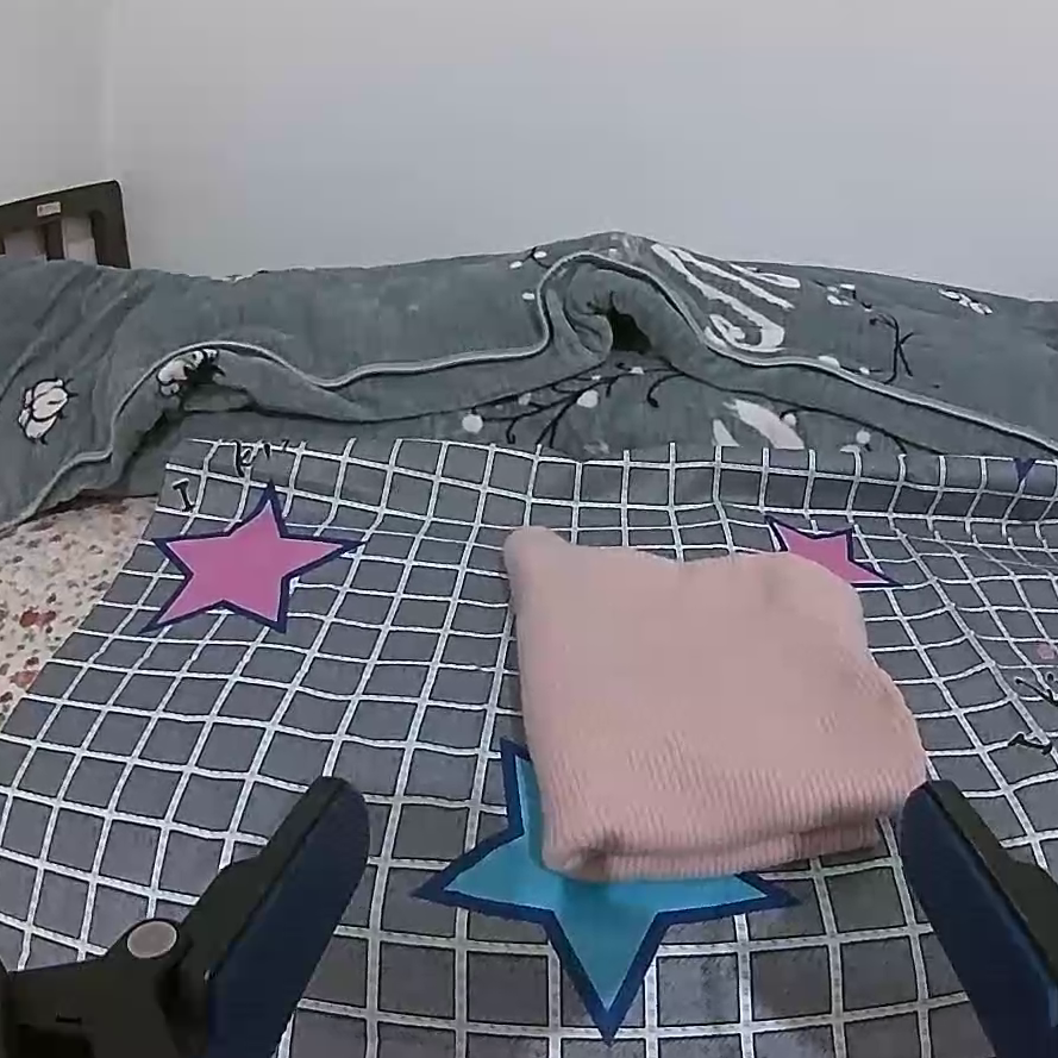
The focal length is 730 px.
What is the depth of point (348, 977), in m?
0.29
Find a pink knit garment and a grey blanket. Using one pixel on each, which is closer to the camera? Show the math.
Pink knit garment: pixel (715, 719), depth ≈ 35.5 cm
Grey blanket: pixel (35, 386), depth ≈ 57.2 cm
Comparison: 35.5 < 57.2
Answer: pink knit garment
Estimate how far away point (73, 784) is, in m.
0.33
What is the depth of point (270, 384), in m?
0.61
